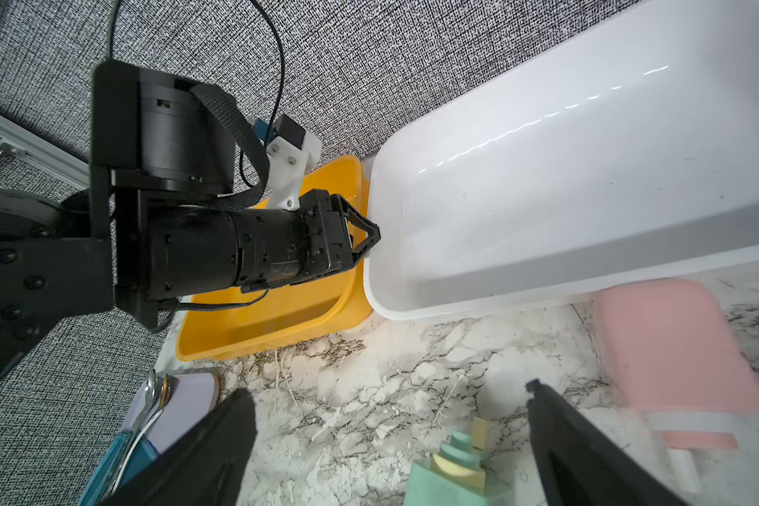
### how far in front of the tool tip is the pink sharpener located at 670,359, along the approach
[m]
0.044 metres

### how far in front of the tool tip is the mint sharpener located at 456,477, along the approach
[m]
0.035 metres

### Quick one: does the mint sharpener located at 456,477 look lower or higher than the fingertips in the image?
lower

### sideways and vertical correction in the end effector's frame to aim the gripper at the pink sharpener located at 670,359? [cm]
right 14.3 centimetres / down 2.6 centimetres

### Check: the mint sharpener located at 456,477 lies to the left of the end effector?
nope

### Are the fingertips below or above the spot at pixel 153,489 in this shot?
above

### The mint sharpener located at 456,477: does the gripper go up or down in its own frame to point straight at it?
down

